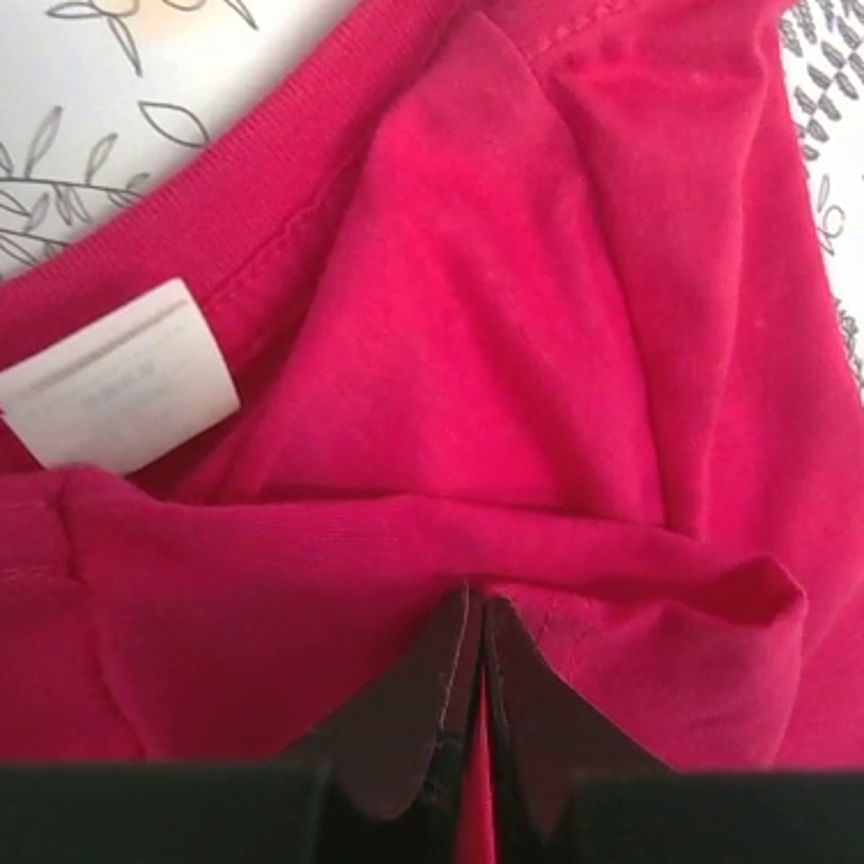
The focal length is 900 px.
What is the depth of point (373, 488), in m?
0.14
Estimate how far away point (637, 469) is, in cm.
15.9
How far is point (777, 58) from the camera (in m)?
0.15
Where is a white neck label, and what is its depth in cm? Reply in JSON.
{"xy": [113, 375], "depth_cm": 10.8}
